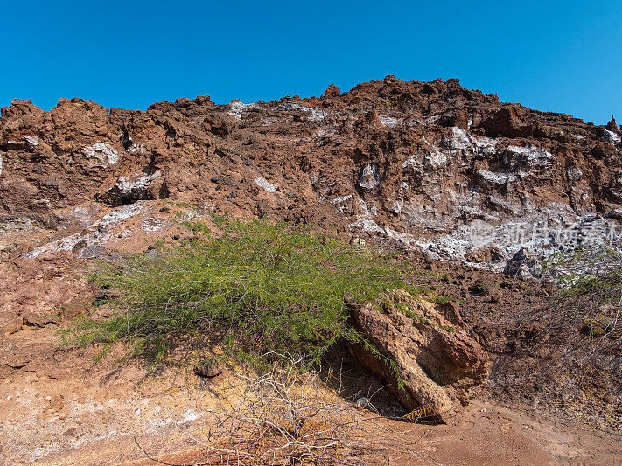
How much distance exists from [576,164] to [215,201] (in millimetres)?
12798

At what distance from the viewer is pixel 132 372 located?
3.92m

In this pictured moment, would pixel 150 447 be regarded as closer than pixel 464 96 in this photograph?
Yes

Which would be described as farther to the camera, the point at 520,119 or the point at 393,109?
the point at 393,109

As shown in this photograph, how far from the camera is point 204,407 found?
364 cm

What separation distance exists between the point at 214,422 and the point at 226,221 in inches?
158

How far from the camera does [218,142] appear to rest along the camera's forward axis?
12000mm

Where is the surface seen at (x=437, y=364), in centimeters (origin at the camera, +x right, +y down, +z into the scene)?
(156, 161, 410)

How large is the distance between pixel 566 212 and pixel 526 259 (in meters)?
3.72

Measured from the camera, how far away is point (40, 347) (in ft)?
13.6

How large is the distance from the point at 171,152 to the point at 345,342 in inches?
342

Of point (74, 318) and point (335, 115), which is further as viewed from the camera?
point (335, 115)

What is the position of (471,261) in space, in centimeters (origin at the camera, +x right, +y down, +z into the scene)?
(508, 92, 1061)

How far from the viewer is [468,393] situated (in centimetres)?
403

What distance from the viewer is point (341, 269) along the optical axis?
524cm

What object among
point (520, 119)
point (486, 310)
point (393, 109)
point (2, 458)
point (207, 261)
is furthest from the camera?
point (393, 109)

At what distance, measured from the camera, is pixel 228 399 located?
12.5 ft

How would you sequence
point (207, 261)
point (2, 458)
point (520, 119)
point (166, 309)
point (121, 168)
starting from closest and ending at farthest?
point (2, 458), point (166, 309), point (207, 261), point (121, 168), point (520, 119)

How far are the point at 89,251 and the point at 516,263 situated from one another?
430 inches

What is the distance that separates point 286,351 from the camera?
3903 mm

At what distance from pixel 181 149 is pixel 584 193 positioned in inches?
556

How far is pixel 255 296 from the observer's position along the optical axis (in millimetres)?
4245

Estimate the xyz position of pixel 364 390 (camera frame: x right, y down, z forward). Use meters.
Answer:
(0.70, 2.06, 4.39)
